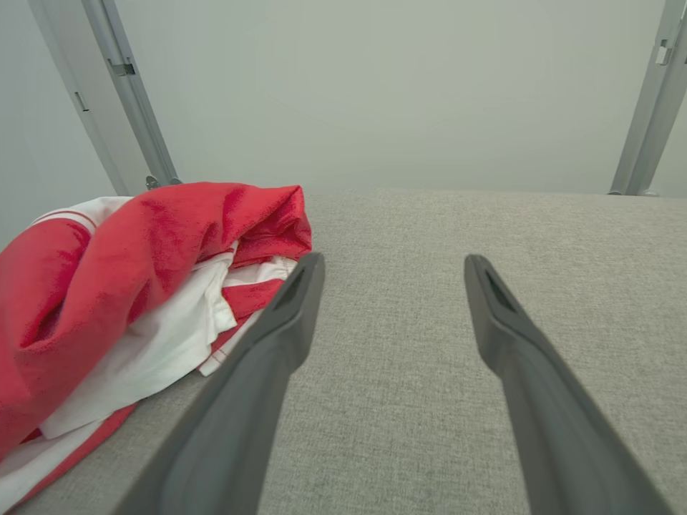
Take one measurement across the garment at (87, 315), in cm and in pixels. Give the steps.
Real span ≈ 12.1 cm
Endpoints: (27, 228), (143, 397)
Span in the image = √((143 − 27)² + (397 − 228)²) = 205 px
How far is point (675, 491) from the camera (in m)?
0.148
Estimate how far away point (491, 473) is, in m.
0.162
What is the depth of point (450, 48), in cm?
58.4
